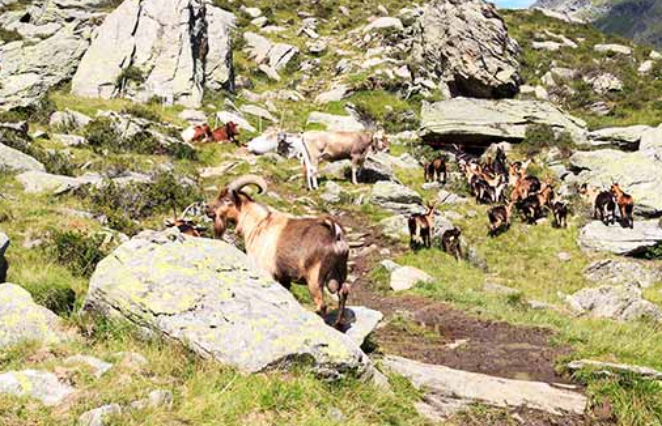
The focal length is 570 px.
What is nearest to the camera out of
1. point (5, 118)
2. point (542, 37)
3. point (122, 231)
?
point (122, 231)

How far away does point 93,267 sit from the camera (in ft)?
29.3

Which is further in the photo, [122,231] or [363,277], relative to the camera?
[363,277]

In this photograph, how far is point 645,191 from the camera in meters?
20.4

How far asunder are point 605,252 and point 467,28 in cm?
2201

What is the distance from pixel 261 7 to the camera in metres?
50.8

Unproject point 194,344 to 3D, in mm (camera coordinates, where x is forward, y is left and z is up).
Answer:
(5765, 1395, -1340)

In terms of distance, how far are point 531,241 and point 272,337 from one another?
13.6m

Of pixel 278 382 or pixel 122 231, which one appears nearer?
pixel 278 382

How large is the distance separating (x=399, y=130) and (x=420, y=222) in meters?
15.6

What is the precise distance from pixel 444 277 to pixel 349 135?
28.2 feet

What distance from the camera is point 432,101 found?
3343 cm

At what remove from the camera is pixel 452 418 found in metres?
6.46

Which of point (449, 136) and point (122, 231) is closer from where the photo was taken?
point (122, 231)

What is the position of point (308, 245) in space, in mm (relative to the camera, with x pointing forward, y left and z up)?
(7734, 315, -436)

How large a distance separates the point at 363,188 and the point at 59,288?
1409cm

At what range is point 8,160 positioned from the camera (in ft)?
45.6

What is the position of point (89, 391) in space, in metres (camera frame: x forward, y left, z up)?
(4.76, 2.04, -1.51)

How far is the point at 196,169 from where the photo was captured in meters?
19.8

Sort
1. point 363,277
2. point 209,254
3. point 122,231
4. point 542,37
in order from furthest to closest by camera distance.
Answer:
point 542,37, point 363,277, point 122,231, point 209,254

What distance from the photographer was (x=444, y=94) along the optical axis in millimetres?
34236

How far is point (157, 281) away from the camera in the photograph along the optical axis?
6.32 meters

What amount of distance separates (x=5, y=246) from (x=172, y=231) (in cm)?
209
